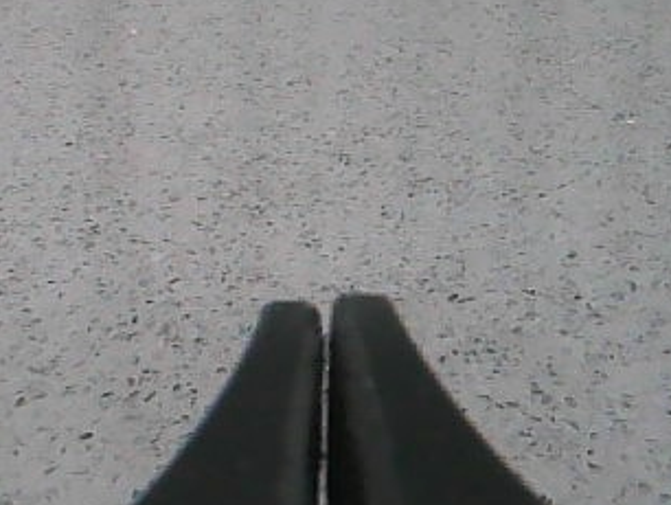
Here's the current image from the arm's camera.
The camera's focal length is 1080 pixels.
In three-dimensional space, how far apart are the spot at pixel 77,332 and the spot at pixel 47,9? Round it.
0.23 metres.
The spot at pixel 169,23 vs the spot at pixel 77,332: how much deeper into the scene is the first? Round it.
0.17 metres.
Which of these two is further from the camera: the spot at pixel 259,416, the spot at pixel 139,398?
The spot at pixel 139,398.
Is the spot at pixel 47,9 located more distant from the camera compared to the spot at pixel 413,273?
Yes.
